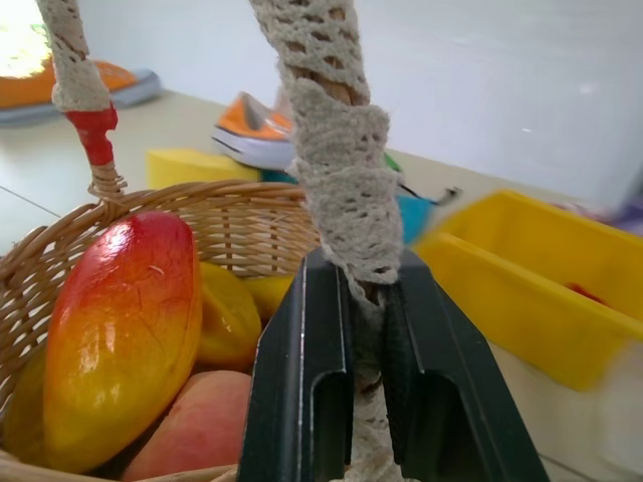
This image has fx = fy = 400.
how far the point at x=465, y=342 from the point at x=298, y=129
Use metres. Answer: 0.045 m
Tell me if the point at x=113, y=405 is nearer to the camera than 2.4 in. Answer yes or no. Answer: no
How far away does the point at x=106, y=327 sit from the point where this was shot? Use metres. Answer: 0.154 m
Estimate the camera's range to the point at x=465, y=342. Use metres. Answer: 0.061 m
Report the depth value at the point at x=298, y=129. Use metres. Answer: 0.069 m
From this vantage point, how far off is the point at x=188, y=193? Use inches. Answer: 10.3 in
